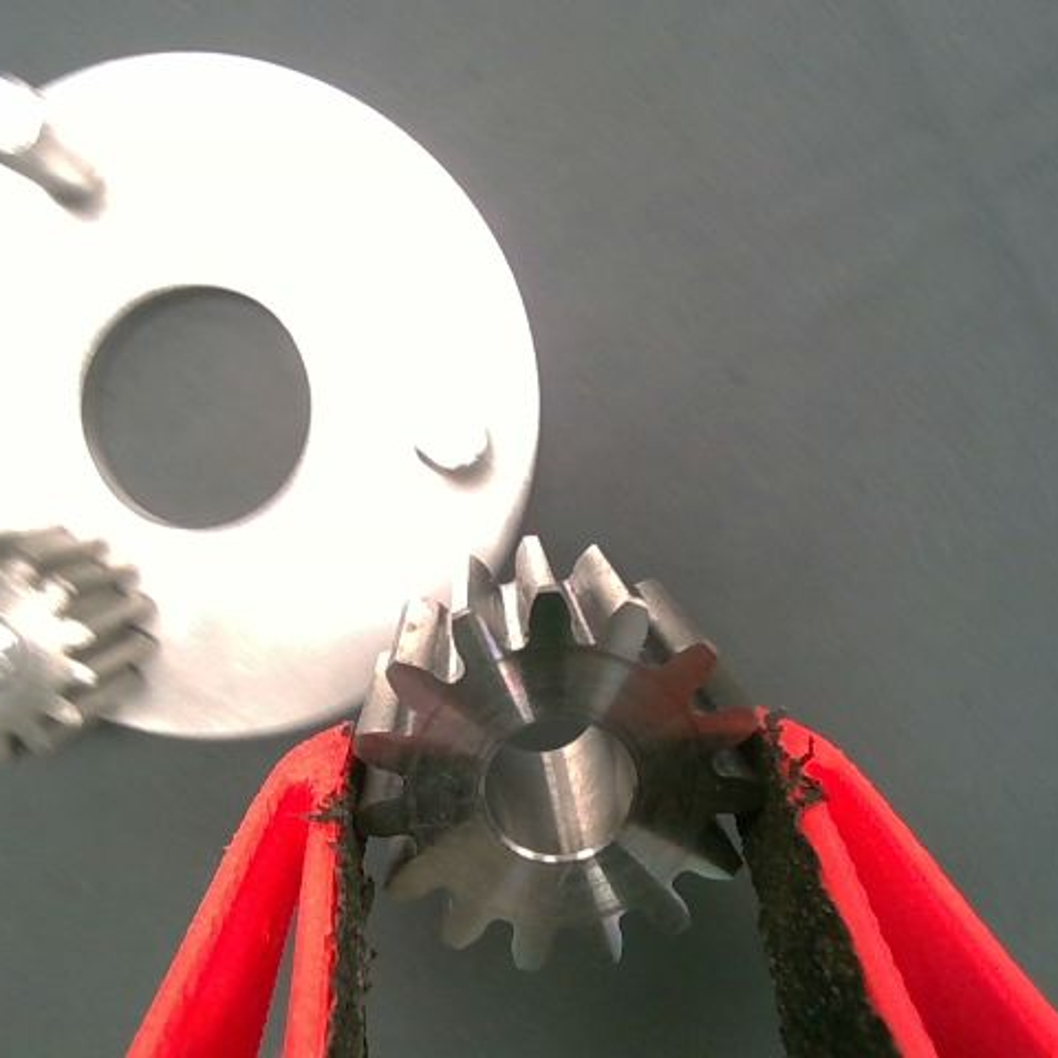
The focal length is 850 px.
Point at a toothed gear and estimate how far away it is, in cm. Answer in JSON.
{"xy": [554, 765], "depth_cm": 8.8}
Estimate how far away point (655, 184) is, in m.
0.172
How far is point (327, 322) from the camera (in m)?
0.173
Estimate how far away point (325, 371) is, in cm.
17.4
